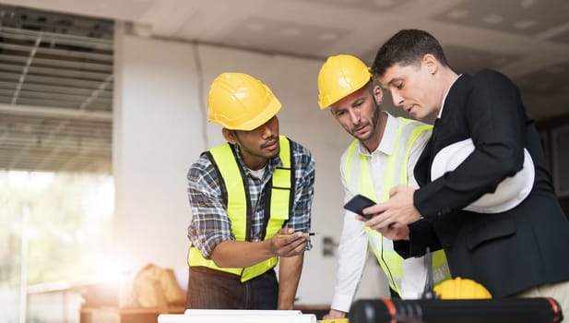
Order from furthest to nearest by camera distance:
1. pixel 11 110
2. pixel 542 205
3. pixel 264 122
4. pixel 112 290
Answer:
1. pixel 11 110
2. pixel 112 290
3. pixel 264 122
4. pixel 542 205

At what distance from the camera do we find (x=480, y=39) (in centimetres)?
606

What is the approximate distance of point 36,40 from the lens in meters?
6.26

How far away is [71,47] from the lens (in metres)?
6.59

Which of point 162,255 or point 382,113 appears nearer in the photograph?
point 382,113

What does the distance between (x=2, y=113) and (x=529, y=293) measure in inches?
335

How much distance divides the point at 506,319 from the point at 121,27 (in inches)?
194

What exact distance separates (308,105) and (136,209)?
5.94 feet

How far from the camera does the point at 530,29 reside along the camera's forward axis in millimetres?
5863

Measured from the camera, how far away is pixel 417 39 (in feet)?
5.79

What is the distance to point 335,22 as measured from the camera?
18.2ft

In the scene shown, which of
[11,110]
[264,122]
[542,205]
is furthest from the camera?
[11,110]

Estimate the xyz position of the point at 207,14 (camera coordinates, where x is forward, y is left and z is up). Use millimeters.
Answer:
(5344, 591, 1122)

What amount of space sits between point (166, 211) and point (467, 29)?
2.87m

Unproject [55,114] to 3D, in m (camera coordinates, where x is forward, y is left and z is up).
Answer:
(8.81, 2.88, 0.59)

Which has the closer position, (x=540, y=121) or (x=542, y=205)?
(x=542, y=205)

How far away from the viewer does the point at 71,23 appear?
19.2ft

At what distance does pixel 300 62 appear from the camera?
6.33m

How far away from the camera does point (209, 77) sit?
588 centimetres

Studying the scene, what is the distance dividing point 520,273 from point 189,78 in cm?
460

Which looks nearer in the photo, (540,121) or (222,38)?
(222,38)

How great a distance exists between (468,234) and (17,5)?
469cm

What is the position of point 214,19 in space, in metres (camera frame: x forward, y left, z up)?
(5.45, 0.55, 1.10)
